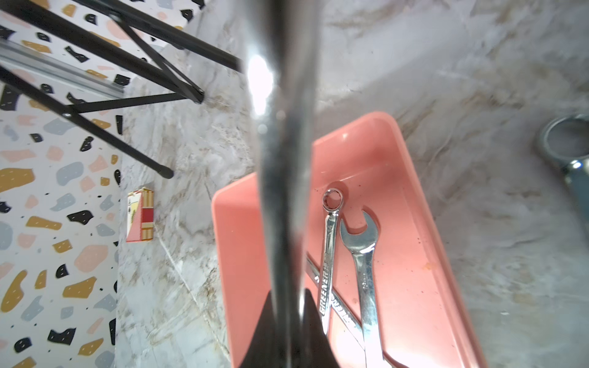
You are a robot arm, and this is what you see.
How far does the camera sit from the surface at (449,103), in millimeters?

Roughly 166 mm

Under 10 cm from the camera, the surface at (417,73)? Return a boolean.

False

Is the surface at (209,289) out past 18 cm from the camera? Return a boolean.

True

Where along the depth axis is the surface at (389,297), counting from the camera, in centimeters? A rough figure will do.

Roughly 17 cm

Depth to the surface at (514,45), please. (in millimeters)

Roughly 148 mm

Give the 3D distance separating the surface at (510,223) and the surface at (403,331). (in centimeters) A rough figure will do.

Roughly 11 cm

